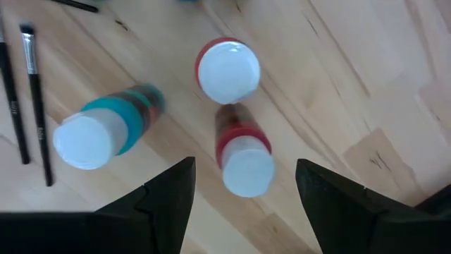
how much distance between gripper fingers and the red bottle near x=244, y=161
~0.1 in
